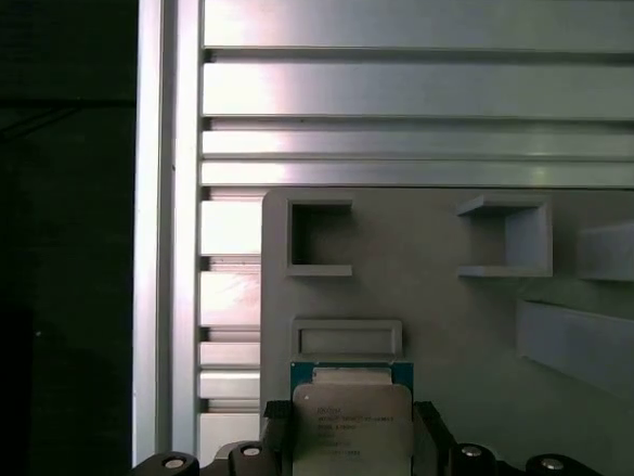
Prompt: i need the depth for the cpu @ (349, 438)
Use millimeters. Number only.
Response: 148

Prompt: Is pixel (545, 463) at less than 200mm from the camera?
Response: Yes

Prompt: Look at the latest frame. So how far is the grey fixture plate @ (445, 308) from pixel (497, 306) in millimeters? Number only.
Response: 29

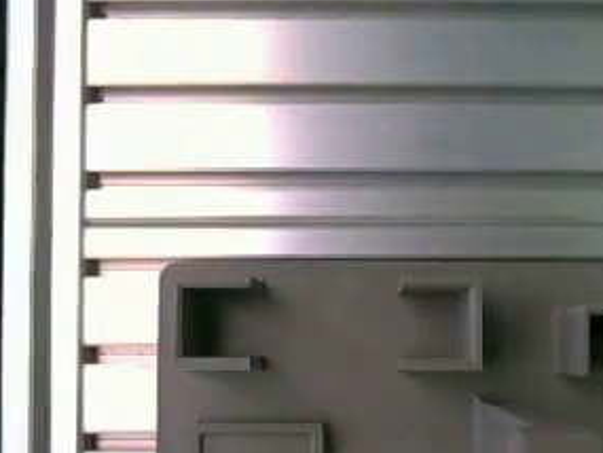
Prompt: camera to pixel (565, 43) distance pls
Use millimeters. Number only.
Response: 389

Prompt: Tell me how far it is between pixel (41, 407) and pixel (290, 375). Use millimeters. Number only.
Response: 116

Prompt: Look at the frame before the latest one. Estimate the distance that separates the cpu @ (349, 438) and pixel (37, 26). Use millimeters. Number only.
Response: 1355

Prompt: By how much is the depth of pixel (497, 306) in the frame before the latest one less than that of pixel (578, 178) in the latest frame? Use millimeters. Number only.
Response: 147

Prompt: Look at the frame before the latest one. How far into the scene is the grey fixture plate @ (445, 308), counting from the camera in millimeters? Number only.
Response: 234

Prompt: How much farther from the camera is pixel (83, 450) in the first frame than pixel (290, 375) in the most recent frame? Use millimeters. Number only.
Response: 674

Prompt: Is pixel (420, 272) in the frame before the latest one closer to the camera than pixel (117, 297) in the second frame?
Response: Yes

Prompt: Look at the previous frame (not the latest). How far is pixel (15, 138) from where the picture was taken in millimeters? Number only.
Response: 1098

